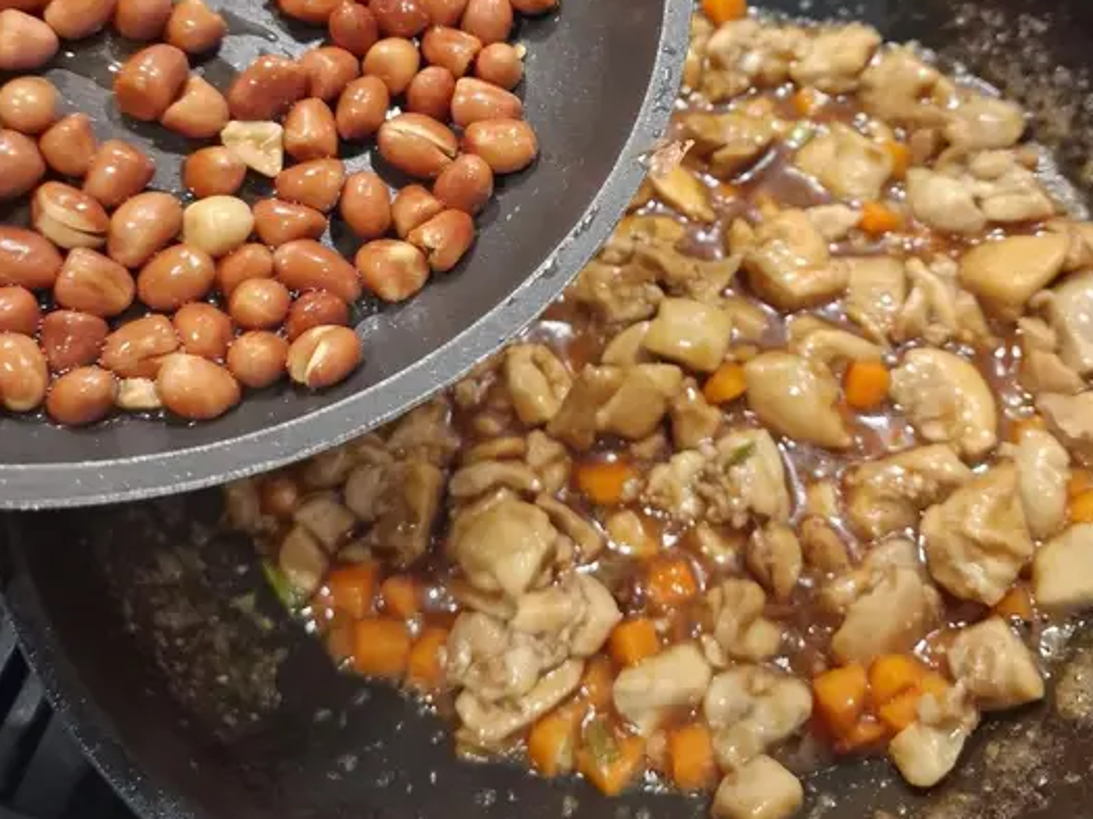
the point at column 729, row 244 ↔ the diced chicken piece at column 979, row 536 distance: 9 cm
the diced chicken piece at column 979, row 536 camera distance: 40 cm
measured depth of the point at column 643, row 317: 43 cm
farther one between the point at column 303, row 230 and the point at column 729, row 244: the point at column 729, row 244
